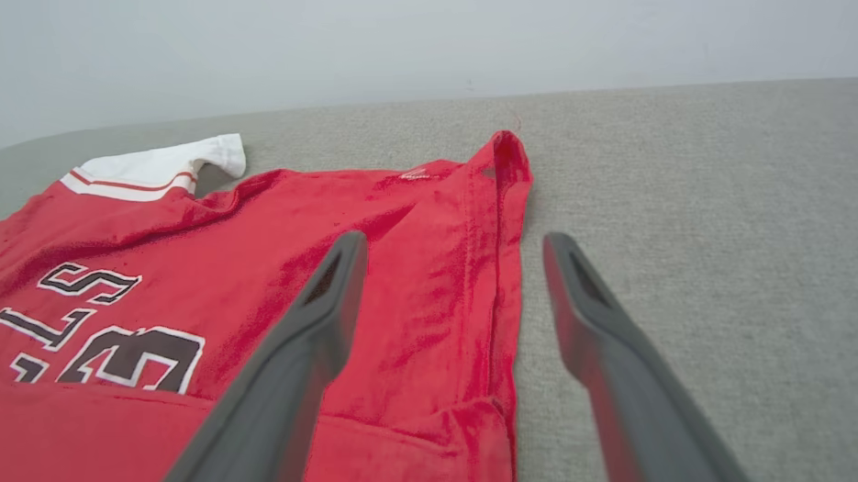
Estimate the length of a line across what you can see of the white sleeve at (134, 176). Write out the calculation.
Physical size ≈ 14.7 cm
Endpoints: (70, 189), (245, 156)
Size in the image = √((245 − 70)² + (189 − 156)²) = 178 px
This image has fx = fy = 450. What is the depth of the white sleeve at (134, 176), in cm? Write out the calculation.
Depth = focal length × physical size / size in the image = 450 × 14.7 / 178 = 37.2 cm
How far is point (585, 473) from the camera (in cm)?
15.5
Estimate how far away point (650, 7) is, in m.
0.480
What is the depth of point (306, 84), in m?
0.623
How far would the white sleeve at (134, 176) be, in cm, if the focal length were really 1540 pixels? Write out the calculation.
Depth = focal length × physical size / size in the image = 1540 × 14.7 / 178 = 127.2 cm
